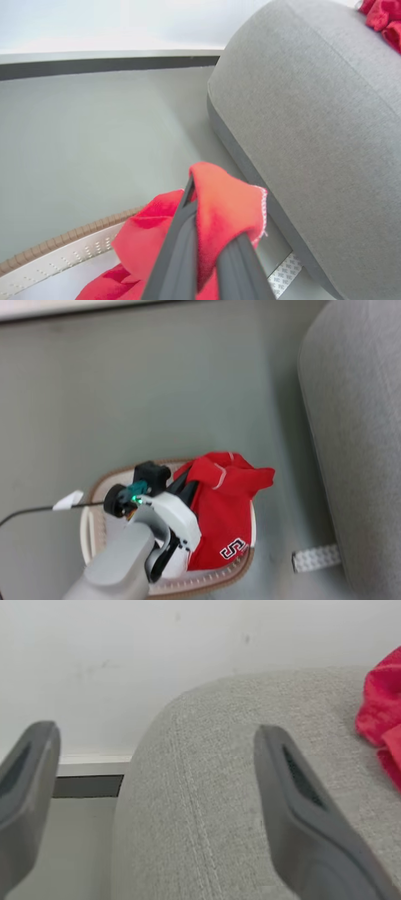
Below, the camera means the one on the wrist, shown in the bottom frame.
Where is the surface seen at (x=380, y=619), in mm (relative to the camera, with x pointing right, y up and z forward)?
(225, 167, 629)

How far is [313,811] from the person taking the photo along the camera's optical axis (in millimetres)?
86

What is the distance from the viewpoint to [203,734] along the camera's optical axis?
32.3cm

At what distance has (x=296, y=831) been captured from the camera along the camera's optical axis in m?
0.09

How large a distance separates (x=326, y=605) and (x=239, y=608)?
109 millimetres

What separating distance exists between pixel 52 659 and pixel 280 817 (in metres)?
0.55

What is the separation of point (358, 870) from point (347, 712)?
252 mm

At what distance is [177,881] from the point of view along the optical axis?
257mm

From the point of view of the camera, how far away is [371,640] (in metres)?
0.65

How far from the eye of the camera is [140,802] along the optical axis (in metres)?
0.33

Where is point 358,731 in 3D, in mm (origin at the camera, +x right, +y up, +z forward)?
(90, 11, 290)

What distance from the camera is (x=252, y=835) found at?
0.25 m

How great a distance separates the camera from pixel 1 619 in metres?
0.55

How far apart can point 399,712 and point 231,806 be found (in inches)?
4.14

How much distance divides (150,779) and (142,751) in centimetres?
4.3

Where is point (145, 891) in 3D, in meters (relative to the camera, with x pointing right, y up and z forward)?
(-0.031, -0.077, 0.278)

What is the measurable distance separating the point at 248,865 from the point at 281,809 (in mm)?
155

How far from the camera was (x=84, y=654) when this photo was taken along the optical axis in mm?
593
